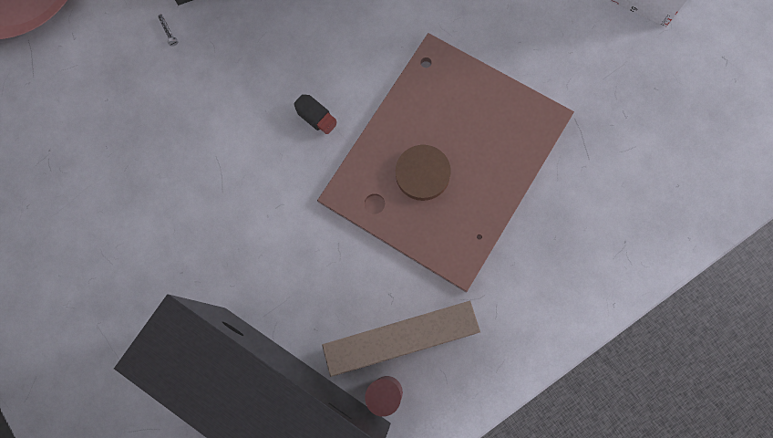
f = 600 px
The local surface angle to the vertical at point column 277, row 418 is 90 degrees.
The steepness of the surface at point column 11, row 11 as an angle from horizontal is 0 degrees.
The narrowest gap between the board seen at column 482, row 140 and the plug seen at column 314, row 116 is 2.5 centimeters.
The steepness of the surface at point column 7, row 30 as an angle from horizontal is 31 degrees.
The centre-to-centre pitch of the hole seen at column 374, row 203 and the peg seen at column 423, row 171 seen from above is 5.1 centimeters.
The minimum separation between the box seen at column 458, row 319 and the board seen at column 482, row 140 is 1.3 centimeters.
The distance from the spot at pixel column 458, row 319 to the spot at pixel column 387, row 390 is 7.3 centimeters.
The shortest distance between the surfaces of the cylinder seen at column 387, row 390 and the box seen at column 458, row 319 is 1.2 centimeters.
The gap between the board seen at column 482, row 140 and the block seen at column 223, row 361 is 12.2 centimeters.
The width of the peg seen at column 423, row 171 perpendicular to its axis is 4.9 centimeters.
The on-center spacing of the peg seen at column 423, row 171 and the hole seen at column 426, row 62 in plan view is 10.8 centimeters.
